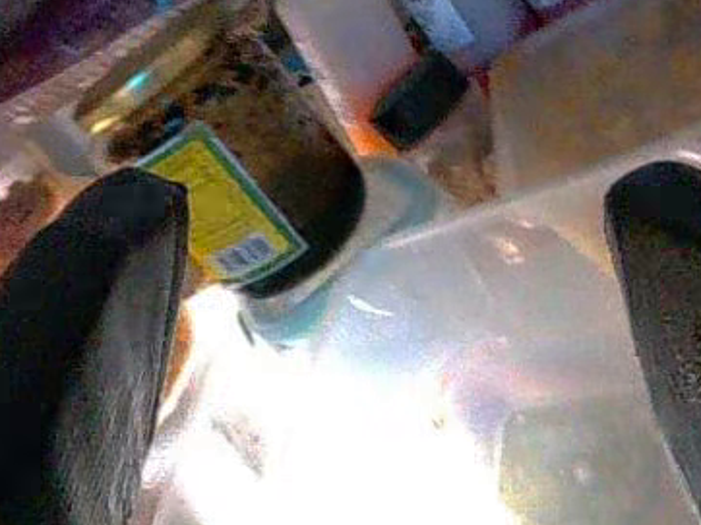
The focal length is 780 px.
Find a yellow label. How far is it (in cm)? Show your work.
Position in the image: (241, 241)
Opposite edges: (166, 143), (267, 273)
Apparent span = sqrt((267 - 166)^2 + (273 - 143)^2) = 165 px
Real span: about 5.2 cm
Distance = focal length * real span / apparent span = 780 * 5.2 / 165 = 24.6 cm
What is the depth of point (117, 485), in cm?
7.3
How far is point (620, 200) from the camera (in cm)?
9.4
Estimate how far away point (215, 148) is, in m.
0.23
